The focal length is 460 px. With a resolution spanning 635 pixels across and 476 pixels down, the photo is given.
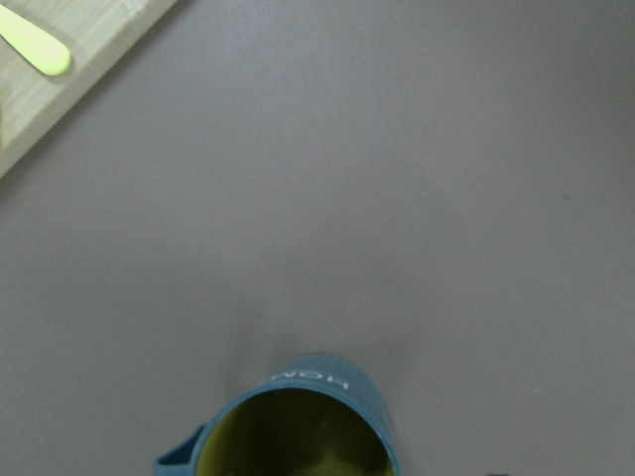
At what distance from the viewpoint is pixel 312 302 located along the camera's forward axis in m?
0.28

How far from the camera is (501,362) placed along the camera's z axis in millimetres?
261

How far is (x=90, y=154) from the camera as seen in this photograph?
304mm

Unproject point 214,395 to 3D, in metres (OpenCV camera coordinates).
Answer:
(-0.063, 0.096, 0.277)

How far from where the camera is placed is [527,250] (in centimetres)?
26.6

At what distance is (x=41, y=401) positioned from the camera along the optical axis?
28.9cm

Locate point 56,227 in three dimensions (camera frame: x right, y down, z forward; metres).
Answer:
(-0.173, -0.006, 0.301)

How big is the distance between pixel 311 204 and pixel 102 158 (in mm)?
143

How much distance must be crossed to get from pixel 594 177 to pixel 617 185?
1.3cm

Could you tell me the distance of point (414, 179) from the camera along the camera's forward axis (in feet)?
0.91

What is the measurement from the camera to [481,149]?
0.28 m

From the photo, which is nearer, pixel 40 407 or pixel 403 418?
pixel 403 418

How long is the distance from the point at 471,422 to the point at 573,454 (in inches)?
2.22

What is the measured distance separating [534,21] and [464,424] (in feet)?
0.80

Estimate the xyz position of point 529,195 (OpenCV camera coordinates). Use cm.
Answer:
(12.3, -2.4, 26.9)

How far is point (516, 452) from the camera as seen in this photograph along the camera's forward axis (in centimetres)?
25.5

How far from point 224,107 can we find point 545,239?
21.2 centimetres

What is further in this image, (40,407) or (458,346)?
(40,407)

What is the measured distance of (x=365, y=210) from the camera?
0.28 metres

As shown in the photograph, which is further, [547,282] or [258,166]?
[258,166]

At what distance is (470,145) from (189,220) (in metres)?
0.18
